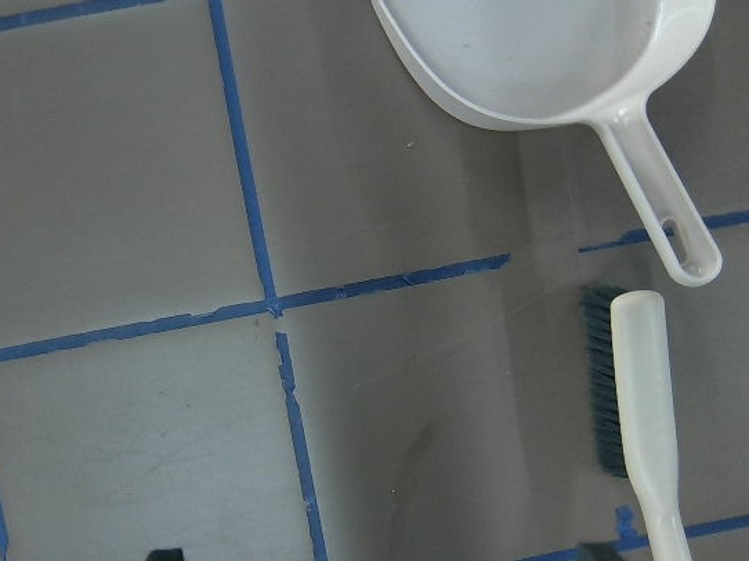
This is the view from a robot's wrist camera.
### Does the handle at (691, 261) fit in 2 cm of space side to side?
No.

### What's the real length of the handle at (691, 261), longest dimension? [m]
About 0.127 m.

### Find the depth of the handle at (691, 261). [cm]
About 41.5 cm.

